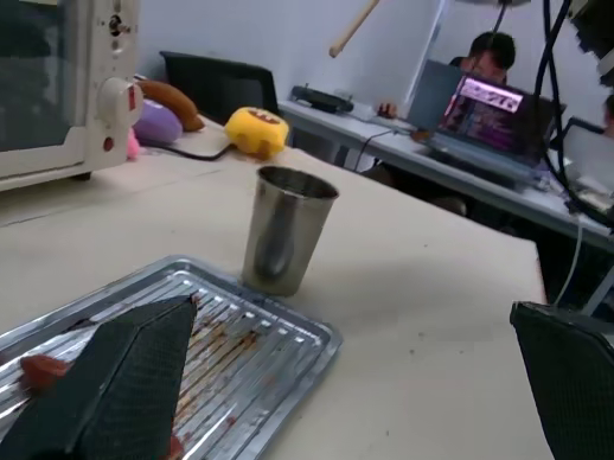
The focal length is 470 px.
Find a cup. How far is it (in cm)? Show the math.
Position in the image: (294, 200)
Edge pixels: (252, 219), (316, 245)
Span in pixels = √((316 - 252)² + (245 - 219)²) = 69 px
Physical span ≈ 5.1 cm
Distance = focal length · physical span / span in pixels = 470 · 5.1 / 69 = 34.7 cm
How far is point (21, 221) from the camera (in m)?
0.35
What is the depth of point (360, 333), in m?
0.36
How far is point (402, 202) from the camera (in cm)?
73.1
